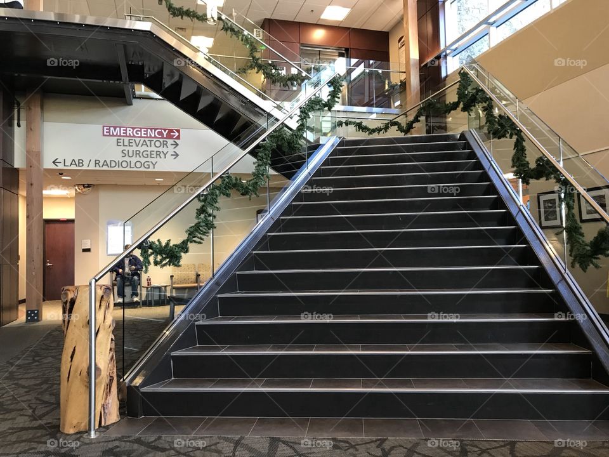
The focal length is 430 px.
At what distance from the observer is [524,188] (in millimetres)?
3986

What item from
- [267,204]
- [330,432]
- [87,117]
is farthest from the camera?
[87,117]

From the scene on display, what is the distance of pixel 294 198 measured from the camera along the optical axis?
16.0 ft

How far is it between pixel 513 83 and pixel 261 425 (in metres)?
7.57

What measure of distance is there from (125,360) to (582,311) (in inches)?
121

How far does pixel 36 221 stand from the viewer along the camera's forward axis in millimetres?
7332

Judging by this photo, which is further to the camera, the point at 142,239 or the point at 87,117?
the point at 87,117

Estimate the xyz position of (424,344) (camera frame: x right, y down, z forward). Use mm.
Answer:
(828, 802, 2947)

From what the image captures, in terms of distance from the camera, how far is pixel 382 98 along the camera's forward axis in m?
9.67

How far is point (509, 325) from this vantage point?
9.58 ft

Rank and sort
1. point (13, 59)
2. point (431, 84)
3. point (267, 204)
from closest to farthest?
point (267, 204) → point (13, 59) → point (431, 84)

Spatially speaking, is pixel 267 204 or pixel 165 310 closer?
pixel 165 310

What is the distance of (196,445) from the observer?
7.48 ft

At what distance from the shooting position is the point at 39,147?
24.9 feet

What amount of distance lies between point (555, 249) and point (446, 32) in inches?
337

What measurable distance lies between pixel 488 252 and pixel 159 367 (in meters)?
2.76

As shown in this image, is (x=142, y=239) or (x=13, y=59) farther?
(x=13, y=59)

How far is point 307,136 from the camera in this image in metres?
5.78

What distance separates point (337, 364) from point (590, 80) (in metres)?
5.77

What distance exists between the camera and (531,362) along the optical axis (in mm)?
2682

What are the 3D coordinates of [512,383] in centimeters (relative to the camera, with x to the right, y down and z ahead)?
(127, 94, 259)

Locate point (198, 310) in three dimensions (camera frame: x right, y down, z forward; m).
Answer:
(-0.82, 0.63, 3.27)

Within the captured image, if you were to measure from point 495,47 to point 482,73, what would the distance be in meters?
3.44
